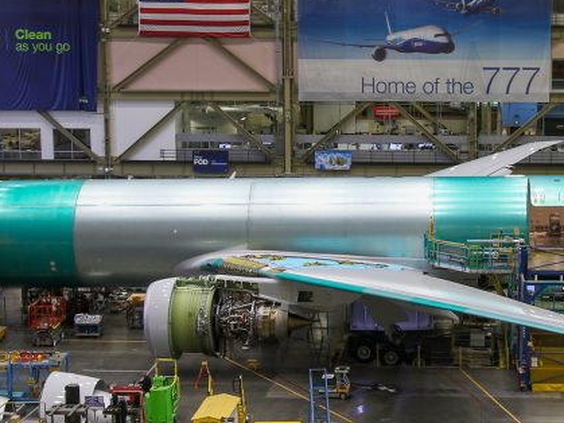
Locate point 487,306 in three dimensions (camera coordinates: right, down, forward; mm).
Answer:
(5284, 2440, 30733)

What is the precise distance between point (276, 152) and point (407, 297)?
68.9ft

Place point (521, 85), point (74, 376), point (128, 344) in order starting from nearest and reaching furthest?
point (74, 376) < point (128, 344) < point (521, 85)

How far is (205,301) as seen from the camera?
115 feet

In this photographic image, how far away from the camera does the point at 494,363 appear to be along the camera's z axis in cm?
3635

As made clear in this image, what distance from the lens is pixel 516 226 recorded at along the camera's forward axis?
121 ft

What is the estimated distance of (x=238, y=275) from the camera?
36326 mm

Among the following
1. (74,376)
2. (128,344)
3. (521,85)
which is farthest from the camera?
(521,85)

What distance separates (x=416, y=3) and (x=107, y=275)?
1813cm

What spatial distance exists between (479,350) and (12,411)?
13.7 metres

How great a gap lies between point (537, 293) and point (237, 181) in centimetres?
1112

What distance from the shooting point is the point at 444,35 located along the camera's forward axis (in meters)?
49.4

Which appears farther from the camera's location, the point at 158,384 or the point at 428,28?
the point at 428,28

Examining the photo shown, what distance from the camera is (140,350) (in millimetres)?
38878

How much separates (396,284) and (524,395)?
15.6ft

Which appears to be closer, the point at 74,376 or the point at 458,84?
the point at 74,376

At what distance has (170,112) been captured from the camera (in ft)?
171

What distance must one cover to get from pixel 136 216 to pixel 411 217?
28.5 ft

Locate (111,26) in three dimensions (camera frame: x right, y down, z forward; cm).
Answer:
(-709, -774, 5172)

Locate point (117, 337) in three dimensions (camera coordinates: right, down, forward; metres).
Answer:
(-5.39, 4.16, 40.68)

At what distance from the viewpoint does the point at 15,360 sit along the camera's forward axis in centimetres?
3424

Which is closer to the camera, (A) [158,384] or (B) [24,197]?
(A) [158,384]

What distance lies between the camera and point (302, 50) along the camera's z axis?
1983 inches
